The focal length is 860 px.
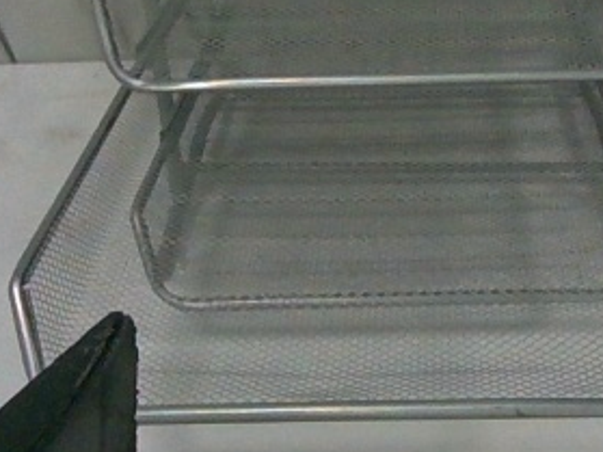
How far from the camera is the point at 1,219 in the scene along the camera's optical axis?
0.590 metres

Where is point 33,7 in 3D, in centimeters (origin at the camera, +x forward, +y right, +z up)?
(71.8, -22.1, 18.1)

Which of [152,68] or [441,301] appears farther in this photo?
[441,301]

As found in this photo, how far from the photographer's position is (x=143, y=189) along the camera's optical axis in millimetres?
443

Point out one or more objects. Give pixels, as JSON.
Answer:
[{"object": "rack", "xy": [385, 27]}]

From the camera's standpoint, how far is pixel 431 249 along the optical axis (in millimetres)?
522

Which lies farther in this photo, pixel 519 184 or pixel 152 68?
pixel 519 184

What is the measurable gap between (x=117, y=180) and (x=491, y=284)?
0.714 ft

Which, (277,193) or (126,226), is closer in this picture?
(126,226)

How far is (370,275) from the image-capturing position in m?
0.508

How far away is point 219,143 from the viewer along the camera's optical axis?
62.8 cm

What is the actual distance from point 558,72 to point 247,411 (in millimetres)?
188

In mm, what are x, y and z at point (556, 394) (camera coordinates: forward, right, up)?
(313, 93, -61)

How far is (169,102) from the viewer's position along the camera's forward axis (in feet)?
1.545

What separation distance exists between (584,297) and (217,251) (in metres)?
0.219

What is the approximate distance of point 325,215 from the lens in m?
0.558

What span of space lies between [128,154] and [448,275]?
0.195 metres

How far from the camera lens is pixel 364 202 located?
565 millimetres
